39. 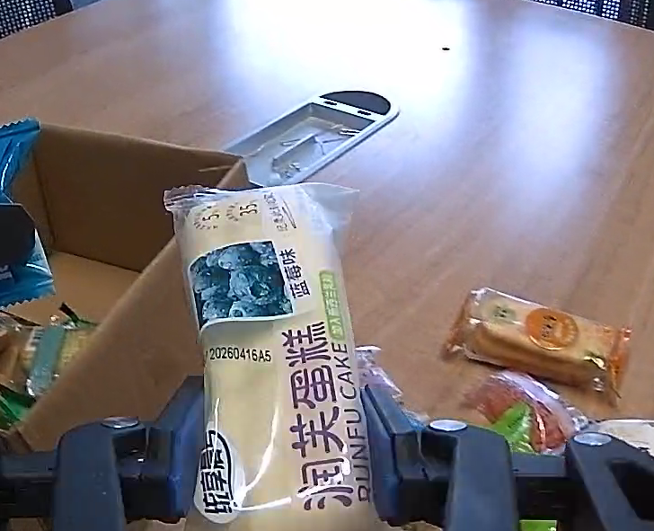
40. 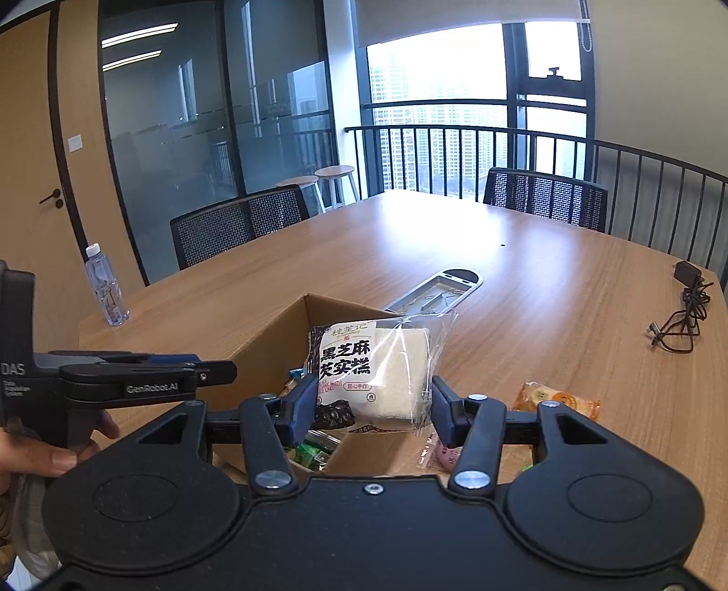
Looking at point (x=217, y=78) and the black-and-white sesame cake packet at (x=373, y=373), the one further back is point (x=217, y=78).
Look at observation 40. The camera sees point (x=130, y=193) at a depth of 156 cm.
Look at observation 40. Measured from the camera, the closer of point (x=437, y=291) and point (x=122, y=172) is point (x=437, y=291).
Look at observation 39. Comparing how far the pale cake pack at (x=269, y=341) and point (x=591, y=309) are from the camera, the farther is point (x=591, y=309).
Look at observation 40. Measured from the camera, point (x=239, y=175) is 202 cm away.
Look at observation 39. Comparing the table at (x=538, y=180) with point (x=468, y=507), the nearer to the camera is point (x=468, y=507).
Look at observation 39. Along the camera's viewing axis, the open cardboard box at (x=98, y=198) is 40 cm out.
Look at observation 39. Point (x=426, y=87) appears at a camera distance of 68 cm.
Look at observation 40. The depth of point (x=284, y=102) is 207 cm.
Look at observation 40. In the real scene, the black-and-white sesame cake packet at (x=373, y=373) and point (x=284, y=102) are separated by 250 cm, point to point.
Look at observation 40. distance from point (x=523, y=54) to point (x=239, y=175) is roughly 195 cm
